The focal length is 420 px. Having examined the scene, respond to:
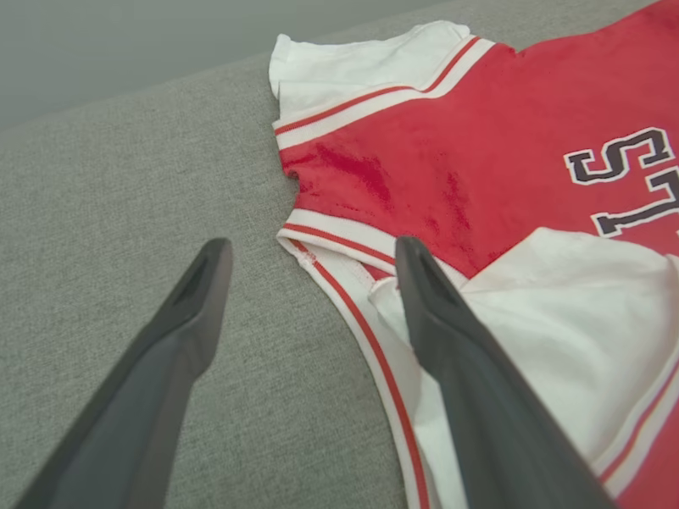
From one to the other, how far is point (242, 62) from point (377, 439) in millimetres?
268

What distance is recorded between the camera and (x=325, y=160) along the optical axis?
225 millimetres

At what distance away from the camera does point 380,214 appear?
20.8 centimetres

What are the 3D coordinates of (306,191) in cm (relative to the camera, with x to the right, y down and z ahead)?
(-1.7, -3.2, 20.8)

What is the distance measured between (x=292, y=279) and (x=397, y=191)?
70mm

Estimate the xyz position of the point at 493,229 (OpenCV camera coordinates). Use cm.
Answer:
(7.4, -1.3, 20.7)

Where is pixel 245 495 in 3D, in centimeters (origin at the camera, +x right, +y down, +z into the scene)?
(-3.6, 9.3, 16.2)

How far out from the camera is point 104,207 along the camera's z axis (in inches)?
8.66

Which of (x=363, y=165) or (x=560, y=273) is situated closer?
(x=560, y=273)

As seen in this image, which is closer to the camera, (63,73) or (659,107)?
(659,107)

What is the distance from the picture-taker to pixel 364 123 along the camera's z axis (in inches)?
8.78

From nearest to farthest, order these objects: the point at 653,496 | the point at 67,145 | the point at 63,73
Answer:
the point at 653,496, the point at 67,145, the point at 63,73

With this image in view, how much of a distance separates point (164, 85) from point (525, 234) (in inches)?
10.17

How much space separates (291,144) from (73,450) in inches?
7.55

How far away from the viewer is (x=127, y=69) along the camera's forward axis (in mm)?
476

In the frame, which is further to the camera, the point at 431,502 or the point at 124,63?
the point at 124,63

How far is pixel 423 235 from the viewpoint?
0.207 metres

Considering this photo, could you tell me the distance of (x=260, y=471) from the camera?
0.543 ft

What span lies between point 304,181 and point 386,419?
0.387 feet

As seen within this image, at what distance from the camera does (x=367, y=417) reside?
6.92 inches

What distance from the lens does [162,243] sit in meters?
0.209

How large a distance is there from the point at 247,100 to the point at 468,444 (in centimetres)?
25.1

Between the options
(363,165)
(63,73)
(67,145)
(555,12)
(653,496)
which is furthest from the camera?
(63,73)
